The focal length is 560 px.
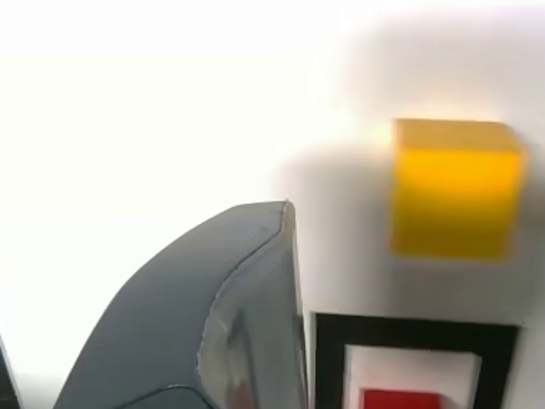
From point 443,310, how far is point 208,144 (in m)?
0.129

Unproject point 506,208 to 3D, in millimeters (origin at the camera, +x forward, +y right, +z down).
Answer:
(187, 79, 2)

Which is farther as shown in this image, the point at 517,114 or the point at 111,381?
the point at 517,114

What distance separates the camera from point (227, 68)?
0.225 m

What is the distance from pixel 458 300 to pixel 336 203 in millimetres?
72

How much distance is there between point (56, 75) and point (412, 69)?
14.3 cm

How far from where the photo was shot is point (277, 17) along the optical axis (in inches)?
8.48

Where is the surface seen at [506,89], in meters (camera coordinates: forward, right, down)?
(0.212, 0.088, -0.043)

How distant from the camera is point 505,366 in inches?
10.17

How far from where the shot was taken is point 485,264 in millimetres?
240

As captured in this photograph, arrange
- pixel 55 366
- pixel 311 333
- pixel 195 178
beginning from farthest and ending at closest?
pixel 55 366 → pixel 311 333 → pixel 195 178

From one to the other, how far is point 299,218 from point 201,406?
178mm

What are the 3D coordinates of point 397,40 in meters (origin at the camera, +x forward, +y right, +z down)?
(0.211, 0.046, -0.060)

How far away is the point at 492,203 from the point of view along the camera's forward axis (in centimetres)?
18.8

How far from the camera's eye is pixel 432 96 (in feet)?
0.712

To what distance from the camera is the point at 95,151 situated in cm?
24.9

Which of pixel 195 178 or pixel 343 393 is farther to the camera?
pixel 343 393

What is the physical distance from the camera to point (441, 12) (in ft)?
0.673

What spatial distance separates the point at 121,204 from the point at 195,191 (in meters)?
0.036

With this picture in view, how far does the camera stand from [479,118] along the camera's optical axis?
217 millimetres

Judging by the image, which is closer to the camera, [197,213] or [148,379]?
[148,379]

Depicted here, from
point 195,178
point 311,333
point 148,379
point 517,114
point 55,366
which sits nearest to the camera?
point 148,379

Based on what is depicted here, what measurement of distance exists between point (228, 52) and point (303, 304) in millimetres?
117
